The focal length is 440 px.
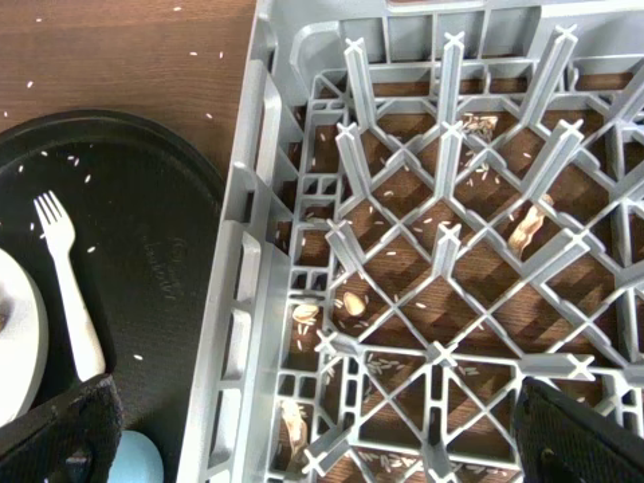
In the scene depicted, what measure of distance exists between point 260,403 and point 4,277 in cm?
25.4

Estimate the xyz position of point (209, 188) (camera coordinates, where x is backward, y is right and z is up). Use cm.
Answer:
(-33.5, -8.7, 4.1)

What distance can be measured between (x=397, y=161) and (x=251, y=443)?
0.656ft

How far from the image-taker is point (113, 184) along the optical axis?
358 millimetres

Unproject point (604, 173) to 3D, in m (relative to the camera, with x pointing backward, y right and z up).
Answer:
(-0.278, 0.179, 0.043)

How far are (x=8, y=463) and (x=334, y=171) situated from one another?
0.911 feet

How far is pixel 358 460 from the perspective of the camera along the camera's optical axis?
256 mm

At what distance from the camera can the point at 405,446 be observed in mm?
251

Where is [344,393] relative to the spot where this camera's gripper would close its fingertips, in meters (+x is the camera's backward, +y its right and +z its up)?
(-0.169, 0.016, -0.057)

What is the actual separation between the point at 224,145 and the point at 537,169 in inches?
9.02

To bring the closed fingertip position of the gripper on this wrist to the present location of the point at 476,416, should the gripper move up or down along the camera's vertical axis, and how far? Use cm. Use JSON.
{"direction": "down", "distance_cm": 6.4}

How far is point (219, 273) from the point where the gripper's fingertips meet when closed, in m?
0.13

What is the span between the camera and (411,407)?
262 millimetres

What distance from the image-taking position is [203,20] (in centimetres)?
39.5

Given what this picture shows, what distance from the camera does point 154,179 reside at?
0.35 metres

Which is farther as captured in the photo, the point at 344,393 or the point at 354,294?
the point at 354,294

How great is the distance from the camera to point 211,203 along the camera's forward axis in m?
0.33

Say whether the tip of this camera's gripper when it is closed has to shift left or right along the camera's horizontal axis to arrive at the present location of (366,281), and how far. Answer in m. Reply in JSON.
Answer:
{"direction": "right", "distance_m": 0.031}

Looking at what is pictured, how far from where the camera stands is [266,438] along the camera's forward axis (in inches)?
10.25

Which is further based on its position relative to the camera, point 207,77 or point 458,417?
point 207,77

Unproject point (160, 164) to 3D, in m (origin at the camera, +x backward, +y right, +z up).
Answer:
(-0.354, -0.133, 0.063)

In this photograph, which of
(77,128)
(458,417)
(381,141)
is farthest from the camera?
(77,128)

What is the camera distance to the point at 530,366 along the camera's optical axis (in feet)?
0.77

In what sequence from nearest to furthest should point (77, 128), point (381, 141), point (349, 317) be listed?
1. point (349, 317)
2. point (381, 141)
3. point (77, 128)

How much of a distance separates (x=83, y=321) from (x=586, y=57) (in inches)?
15.87

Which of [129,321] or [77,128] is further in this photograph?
[77,128]

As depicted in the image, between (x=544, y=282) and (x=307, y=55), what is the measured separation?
0.22 m
